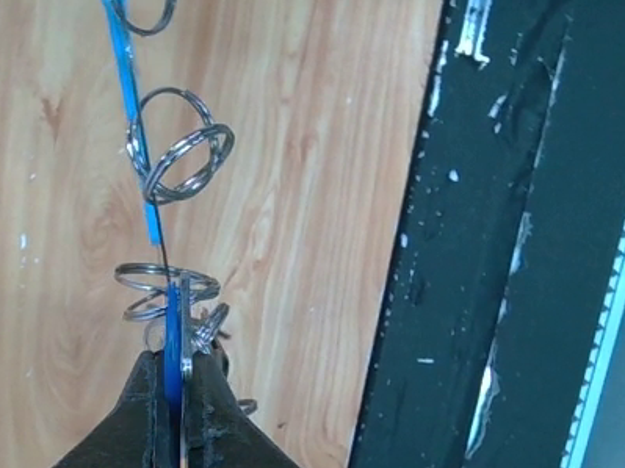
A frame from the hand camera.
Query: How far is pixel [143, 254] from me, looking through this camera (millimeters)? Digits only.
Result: 383
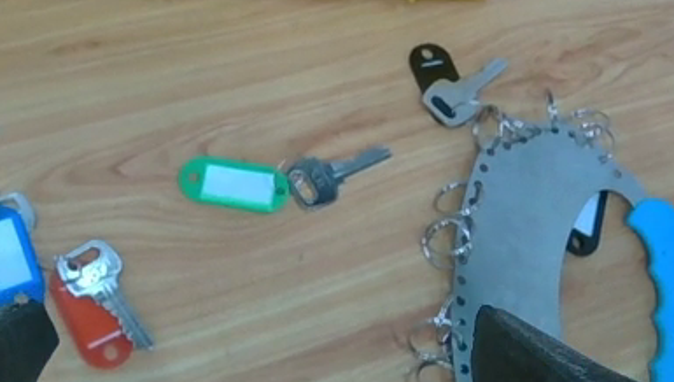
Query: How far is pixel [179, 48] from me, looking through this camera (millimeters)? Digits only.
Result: 363
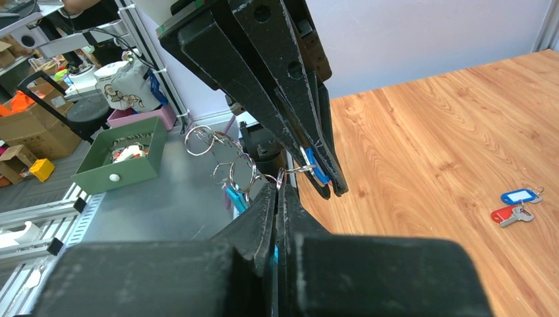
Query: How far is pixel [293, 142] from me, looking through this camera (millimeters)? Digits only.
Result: 160
